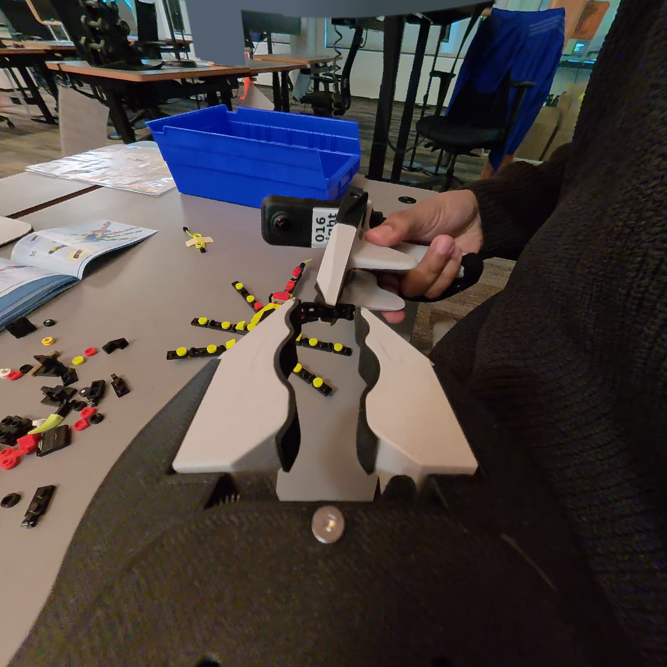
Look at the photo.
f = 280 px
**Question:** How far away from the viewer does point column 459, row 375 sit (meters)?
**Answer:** 0.222 meters

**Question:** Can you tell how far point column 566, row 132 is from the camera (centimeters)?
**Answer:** 318.5 centimeters

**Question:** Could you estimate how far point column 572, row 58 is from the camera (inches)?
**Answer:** 151.9 inches

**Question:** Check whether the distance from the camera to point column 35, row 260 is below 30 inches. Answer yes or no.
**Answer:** yes

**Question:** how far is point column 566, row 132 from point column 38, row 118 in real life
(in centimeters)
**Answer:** 625.6 centimeters

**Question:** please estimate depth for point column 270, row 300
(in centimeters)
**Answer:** 29.1 centimeters

